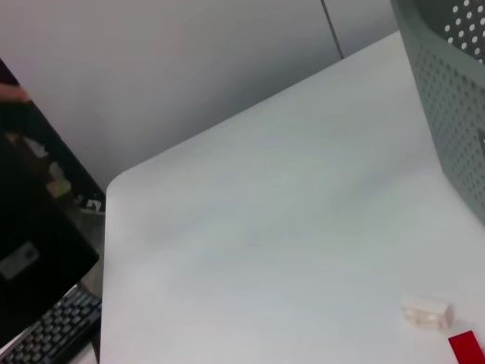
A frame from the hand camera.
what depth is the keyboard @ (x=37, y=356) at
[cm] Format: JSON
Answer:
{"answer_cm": 79.8}
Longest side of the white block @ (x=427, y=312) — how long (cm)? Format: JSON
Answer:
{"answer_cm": 3.4}
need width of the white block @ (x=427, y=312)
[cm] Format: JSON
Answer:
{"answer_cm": 1.8}
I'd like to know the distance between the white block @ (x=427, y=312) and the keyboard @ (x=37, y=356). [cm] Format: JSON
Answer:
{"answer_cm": 63.6}
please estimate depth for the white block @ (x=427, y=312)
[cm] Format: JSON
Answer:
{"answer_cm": 36.3}
